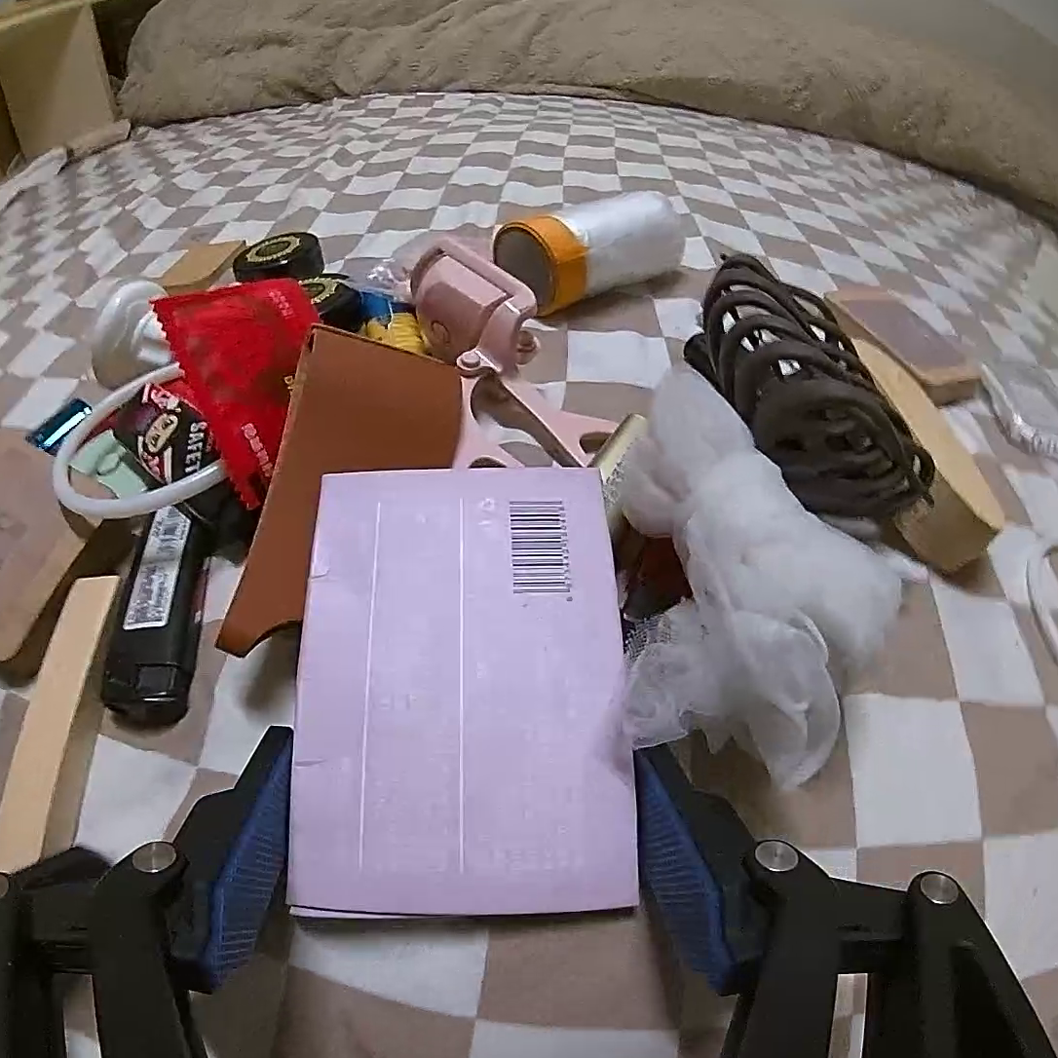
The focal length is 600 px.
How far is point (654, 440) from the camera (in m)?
0.11
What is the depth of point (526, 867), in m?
0.10
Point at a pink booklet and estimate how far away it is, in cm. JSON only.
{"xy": [461, 765], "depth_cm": 10.5}
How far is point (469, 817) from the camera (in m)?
0.10
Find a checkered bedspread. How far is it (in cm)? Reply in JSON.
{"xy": [467, 1046], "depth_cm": 8.8}
